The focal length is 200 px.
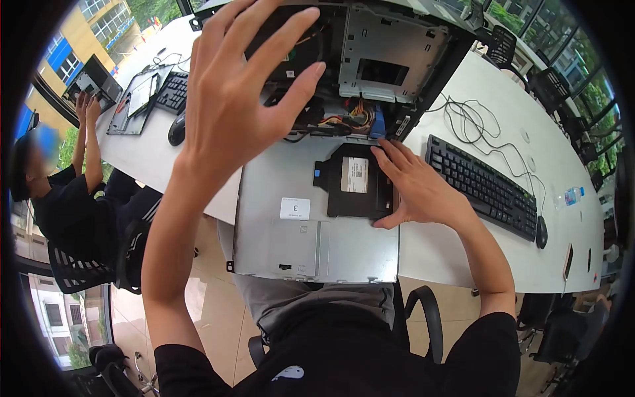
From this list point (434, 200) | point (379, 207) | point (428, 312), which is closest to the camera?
point (434, 200)

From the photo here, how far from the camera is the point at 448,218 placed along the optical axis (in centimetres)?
23.3

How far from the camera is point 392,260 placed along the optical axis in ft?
1.076

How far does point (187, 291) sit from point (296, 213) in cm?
119.8

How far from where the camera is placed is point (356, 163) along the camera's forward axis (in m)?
0.348

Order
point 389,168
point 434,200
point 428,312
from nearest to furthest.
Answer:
point 434,200 < point 389,168 < point 428,312

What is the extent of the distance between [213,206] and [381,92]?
34.6 cm

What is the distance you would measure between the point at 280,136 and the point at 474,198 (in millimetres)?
406

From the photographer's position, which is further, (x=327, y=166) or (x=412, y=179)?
(x=327, y=166)

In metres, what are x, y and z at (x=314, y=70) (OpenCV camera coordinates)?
(-0.005, -0.102, 0.140)

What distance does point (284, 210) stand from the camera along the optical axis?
346mm

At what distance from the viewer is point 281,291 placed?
52.5 centimetres

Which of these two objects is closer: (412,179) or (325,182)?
(412,179)

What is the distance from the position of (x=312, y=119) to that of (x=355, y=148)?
0.098m

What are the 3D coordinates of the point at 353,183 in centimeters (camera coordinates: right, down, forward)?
(5.4, -2.3, 34.2)

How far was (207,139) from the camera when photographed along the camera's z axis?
13.1 cm

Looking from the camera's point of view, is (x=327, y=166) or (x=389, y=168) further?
(x=327, y=166)

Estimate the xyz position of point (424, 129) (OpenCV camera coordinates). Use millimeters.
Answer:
(236, -155, 406)

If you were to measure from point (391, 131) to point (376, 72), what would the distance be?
12.0 cm

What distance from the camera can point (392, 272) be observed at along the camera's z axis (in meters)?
0.325

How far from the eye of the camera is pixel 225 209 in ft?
1.091

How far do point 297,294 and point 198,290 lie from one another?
2.848ft

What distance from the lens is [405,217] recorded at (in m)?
0.289
